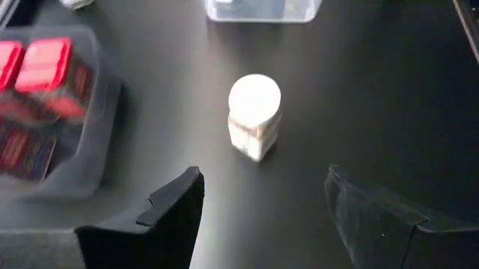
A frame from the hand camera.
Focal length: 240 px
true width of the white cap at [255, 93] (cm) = 4.5
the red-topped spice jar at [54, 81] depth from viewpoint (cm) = 25.5
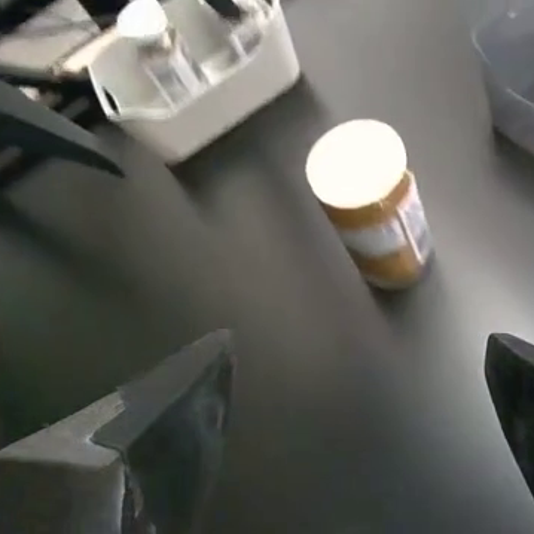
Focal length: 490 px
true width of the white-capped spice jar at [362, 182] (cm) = 5.3
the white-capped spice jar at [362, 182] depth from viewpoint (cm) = 26.5
